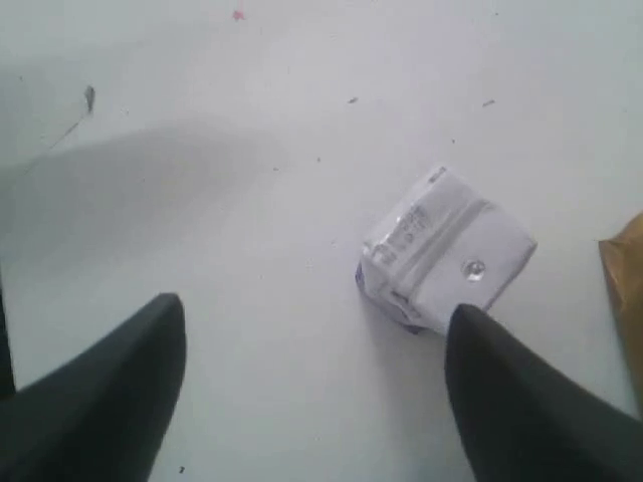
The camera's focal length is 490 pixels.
Looking at this photo, what's the depth of point (249,91) in cm? Digits only.
28.7

Straight-line distance, point (576,33) to point (278,210) in cm? Digits only.
19.3

Tell me if point (115,191) is nearer to the camera than 15 centimeters. Reply YES or NO.
NO

Quick one: depth of point (576,33) in cm? Digits only.
28.0

Distance of point (454,452) from the lens in cm? Digits only.
23.5

